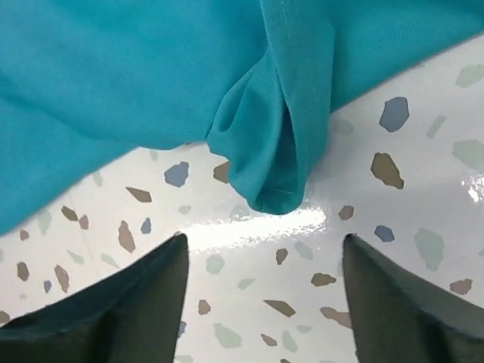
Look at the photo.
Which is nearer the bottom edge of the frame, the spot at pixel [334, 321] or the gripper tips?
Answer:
the spot at pixel [334, 321]
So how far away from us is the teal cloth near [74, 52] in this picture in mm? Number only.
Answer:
232
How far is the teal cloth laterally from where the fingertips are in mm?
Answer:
108 left
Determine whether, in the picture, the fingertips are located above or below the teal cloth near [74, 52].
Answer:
below
